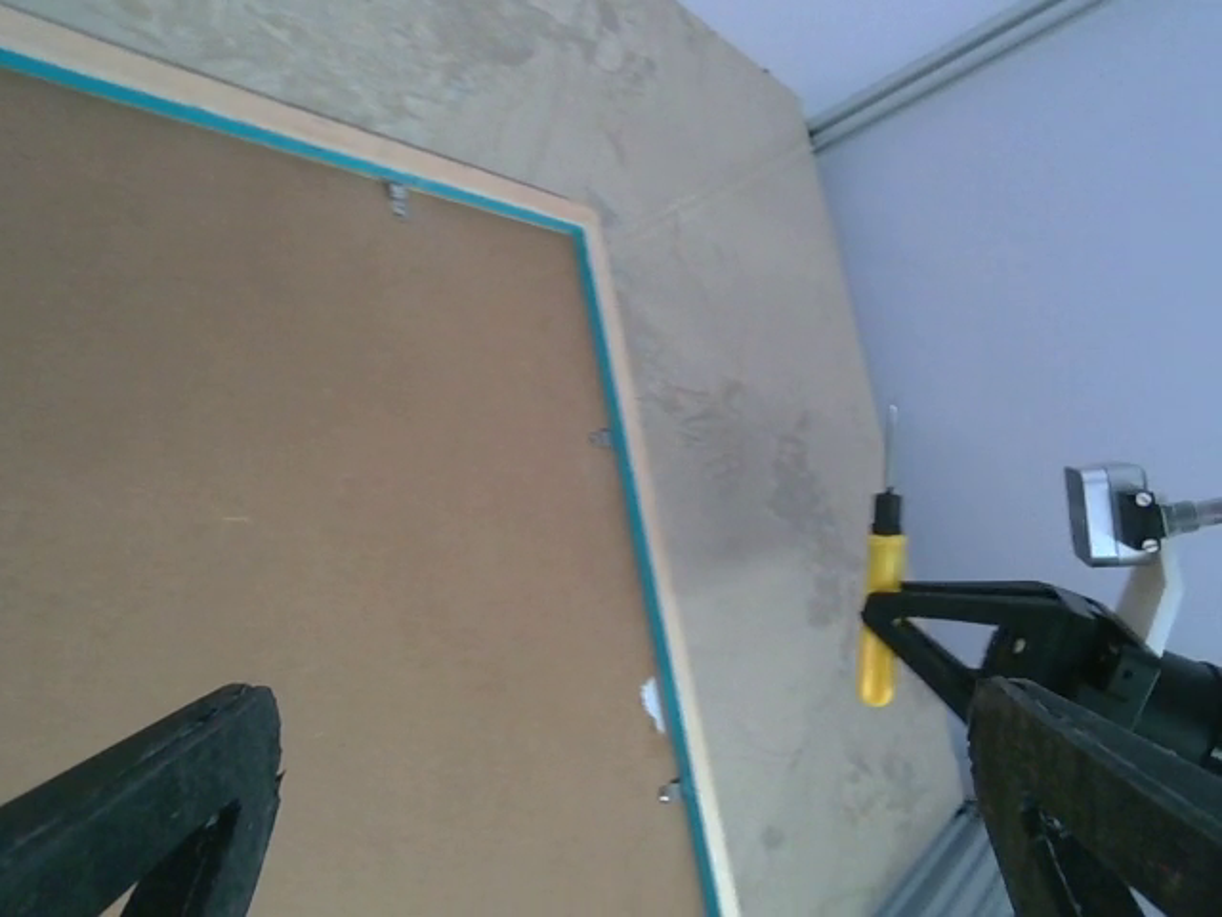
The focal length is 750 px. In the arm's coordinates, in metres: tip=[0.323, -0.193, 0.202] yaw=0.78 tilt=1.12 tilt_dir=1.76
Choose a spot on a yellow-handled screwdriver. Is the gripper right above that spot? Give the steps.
Yellow-handled screwdriver: at (888, 545)
Where the gripper would land: (144, 753)
Gap right in the picture: about 0.251 m
Gap up in the picture: about 0.090 m
Picture right, in the arm's axes = (cos(yaw), sin(yaw)) = (cos(0.78), sin(0.78)) = (0.711, 0.703)
Picture up, in the arm's axes = (-sin(yaw), cos(yaw)) = (-0.703, 0.711)
Move = gap right * picture right + gap up * picture up = 0.251 * (0.711, 0.703) + 0.090 * (-0.703, 0.711) = (0.115, 0.240) m
Target = tip + move = (0.323, -0.193) + (0.115, 0.240) = (0.438, 0.047) m
Length of the move = sqrt(0.115^2 + 0.240^2) = 0.266 m
Lined up (within 0.02 m)? 0.266 >= 0.02, so no
